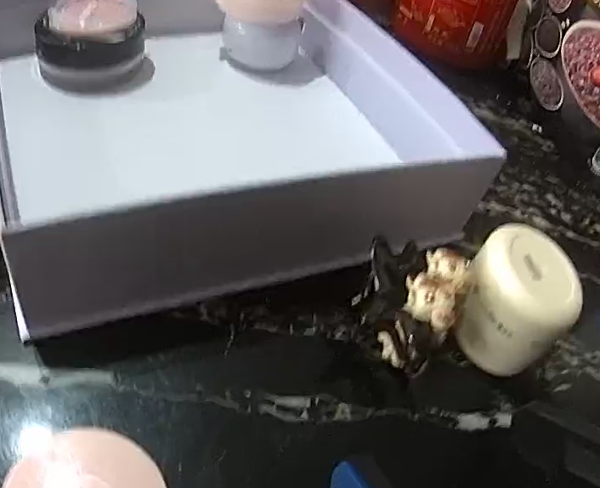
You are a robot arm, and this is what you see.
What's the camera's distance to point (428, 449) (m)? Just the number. 0.191
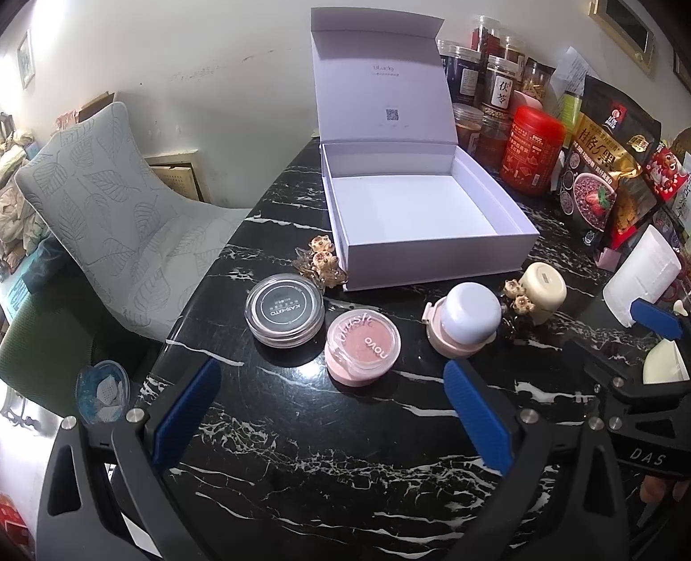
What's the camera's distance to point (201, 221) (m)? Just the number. 0.758
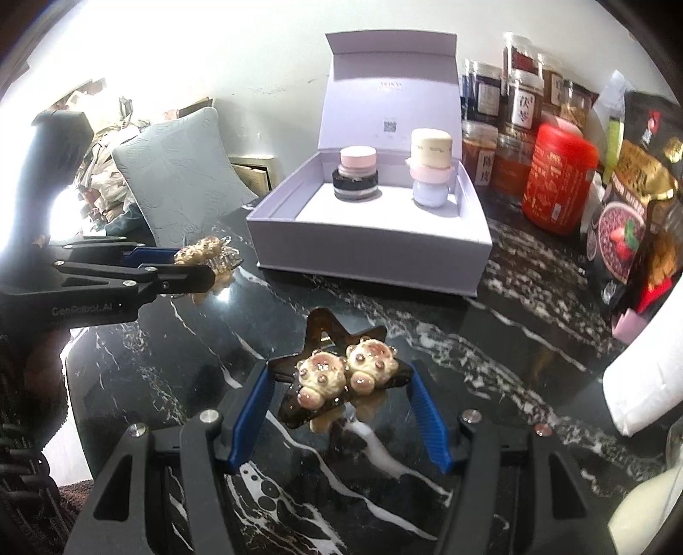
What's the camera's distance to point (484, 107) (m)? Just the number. 0.291
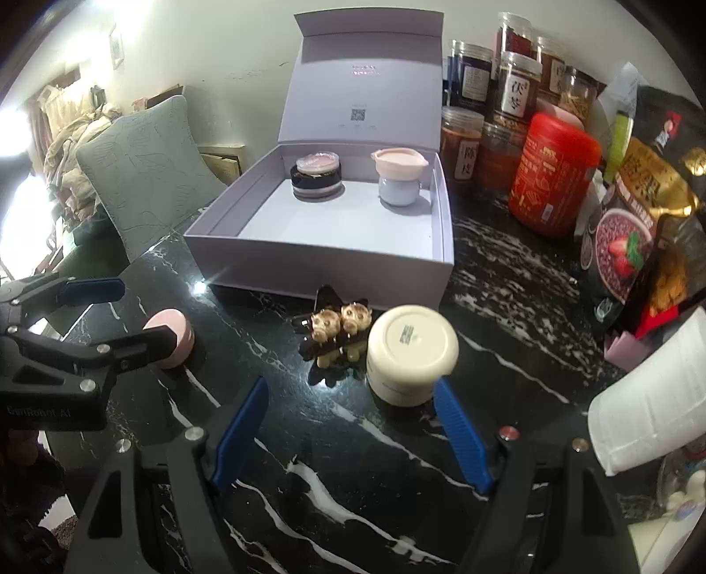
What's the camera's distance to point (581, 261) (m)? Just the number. 0.231
